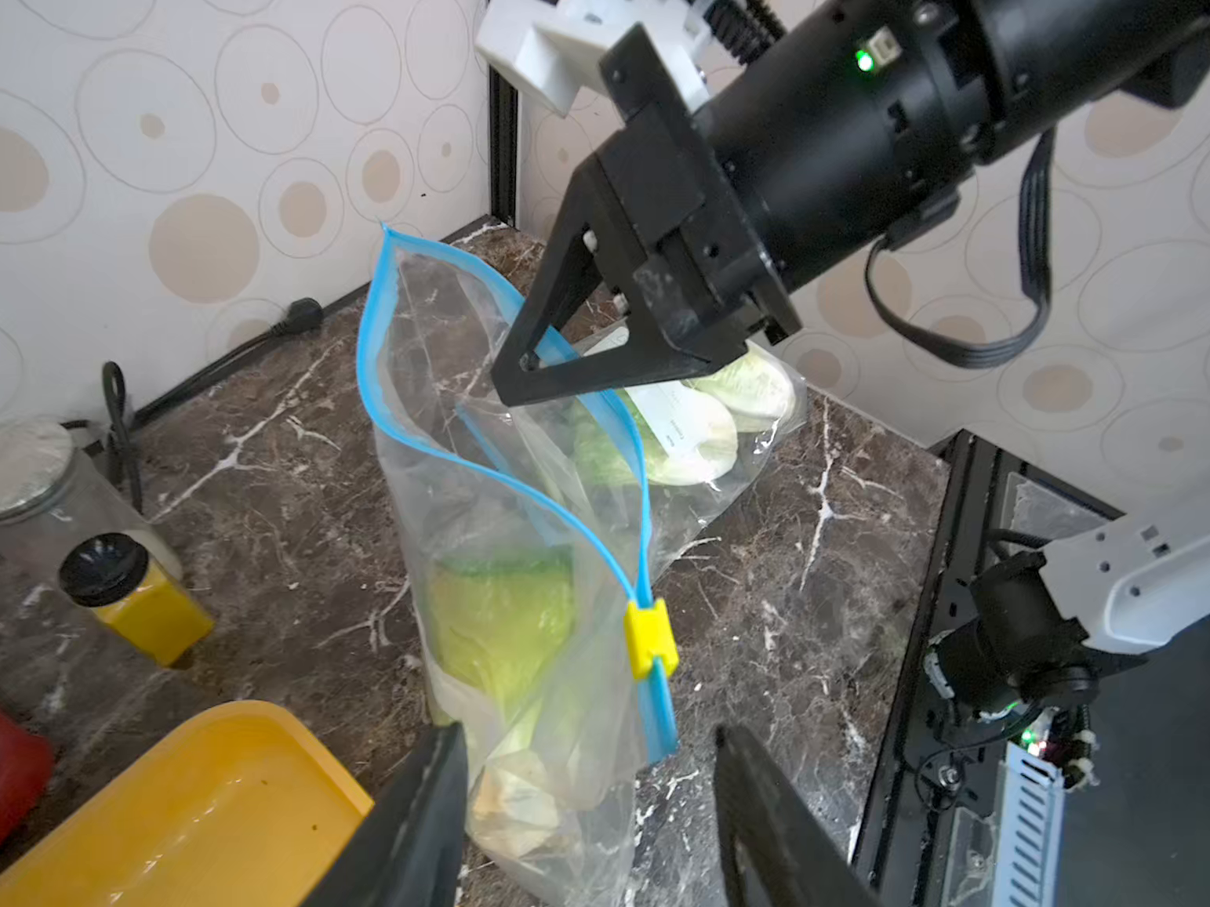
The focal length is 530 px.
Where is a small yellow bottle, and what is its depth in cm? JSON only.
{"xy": [115, 578], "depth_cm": 32.9}
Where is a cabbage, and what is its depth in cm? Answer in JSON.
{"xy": [753, 389], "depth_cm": 53.6}
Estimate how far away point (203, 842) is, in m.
0.336
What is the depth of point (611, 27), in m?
0.161
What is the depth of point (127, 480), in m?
0.485
